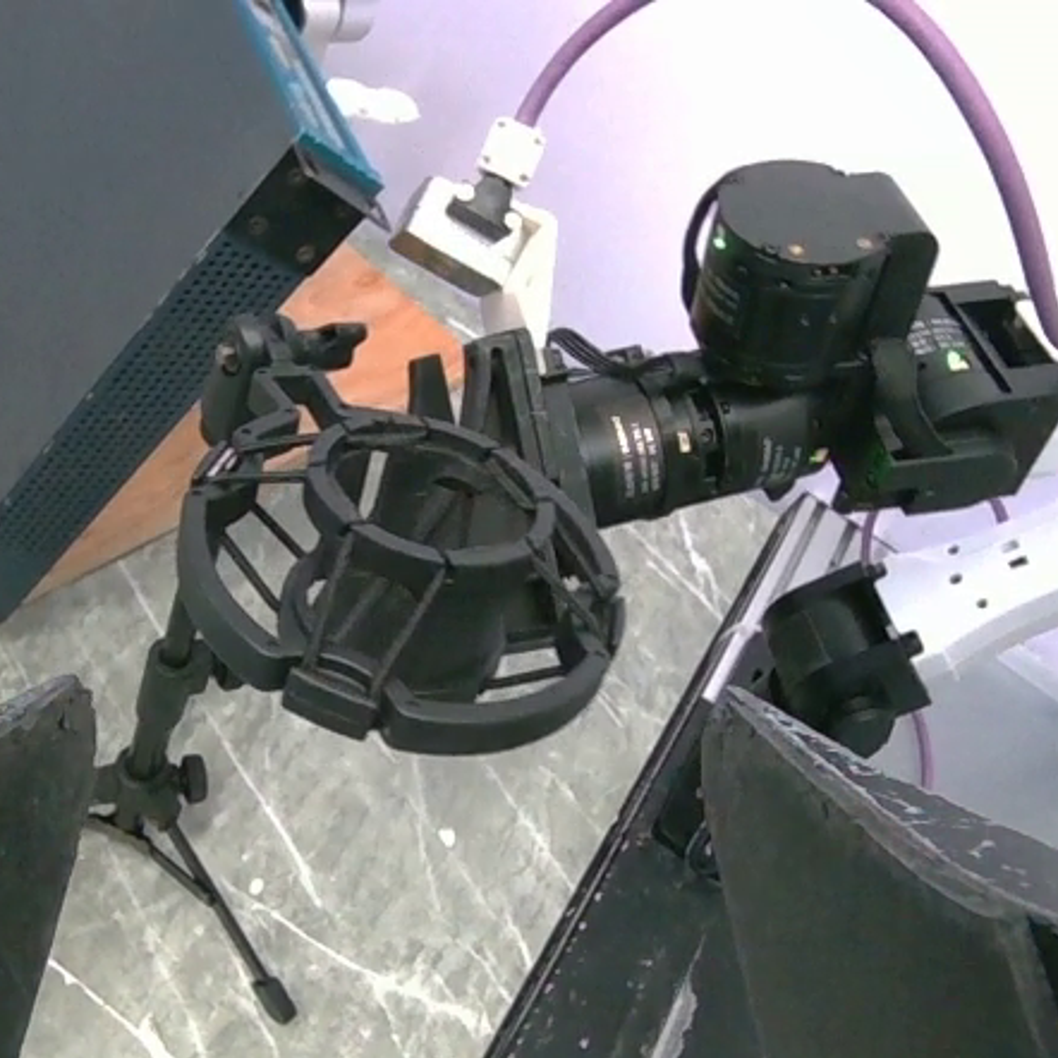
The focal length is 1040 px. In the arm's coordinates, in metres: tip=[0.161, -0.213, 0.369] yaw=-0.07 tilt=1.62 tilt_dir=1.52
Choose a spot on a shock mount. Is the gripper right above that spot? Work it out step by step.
Shock mount: at (398, 575)
Where the gripper would land: below the image
Error right in the image ≈ 0.005 m
Error up in the image ≈ 0.043 m
Image right, in the arm's axes = (cos(yaw), sin(yaw)) = (cos(-0.07), sin(-0.07)) = (0.998, -0.070)
Image up, in the arm's axes = (-sin(yaw), cos(yaw)) = (0.070, 0.998)
Move = error right · image right + error up · image up = 0.005 · (0.998, -0.070) + 0.043 · (0.070, 0.998) = (0.008, 0.043) m
New position = tip + move = (0.161, -0.213) + (0.008, 0.043) = (0.169, -0.170) m
Distance to move = √(0.008² + 0.043²) = 0.044 m
Lined up (within 0.02 m)? 0.044 ≥ 0.02, so no
